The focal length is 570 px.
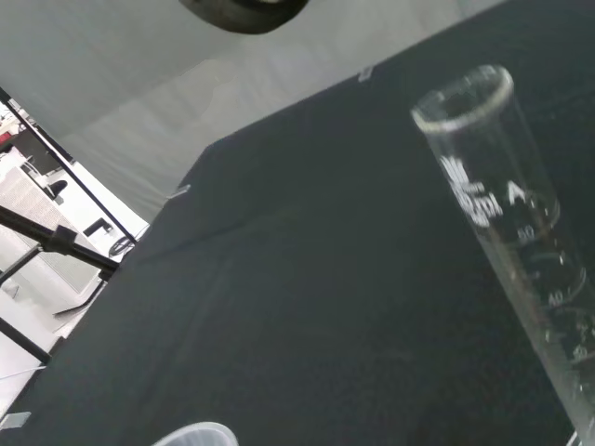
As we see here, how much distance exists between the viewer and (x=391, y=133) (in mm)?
663

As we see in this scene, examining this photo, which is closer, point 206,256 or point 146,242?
point 206,256

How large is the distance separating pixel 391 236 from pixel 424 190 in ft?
0.20

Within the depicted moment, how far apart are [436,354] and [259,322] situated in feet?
0.62

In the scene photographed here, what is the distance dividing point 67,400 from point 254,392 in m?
0.26

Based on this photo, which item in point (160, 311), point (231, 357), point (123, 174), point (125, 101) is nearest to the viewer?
point (231, 357)

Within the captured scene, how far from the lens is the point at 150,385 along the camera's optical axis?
533 mm

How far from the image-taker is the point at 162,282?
2.285 ft

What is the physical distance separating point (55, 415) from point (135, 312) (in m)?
0.14

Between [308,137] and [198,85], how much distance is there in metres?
1.18

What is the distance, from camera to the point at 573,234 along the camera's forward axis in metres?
0.39

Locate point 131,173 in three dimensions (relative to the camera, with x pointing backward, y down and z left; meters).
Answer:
(-2.304, -0.205, 0.681)

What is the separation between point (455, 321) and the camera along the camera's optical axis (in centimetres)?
38.5

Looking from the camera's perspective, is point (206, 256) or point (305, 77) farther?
point (305, 77)

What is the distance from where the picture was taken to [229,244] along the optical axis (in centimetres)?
67.5

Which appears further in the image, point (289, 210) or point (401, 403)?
point (289, 210)

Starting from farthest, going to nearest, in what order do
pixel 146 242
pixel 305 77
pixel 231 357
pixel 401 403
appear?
pixel 305 77, pixel 146 242, pixel 231 357, pixel 401 403

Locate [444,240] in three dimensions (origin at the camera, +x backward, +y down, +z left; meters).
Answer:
(-0.457, 0.013, -0.116)

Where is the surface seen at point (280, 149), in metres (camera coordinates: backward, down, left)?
(-0.826, -0.109, 0.029)

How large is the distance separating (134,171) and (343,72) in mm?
1173

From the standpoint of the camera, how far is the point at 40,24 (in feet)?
6.36

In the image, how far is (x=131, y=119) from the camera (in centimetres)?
210.4

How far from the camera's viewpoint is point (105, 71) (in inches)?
78.72
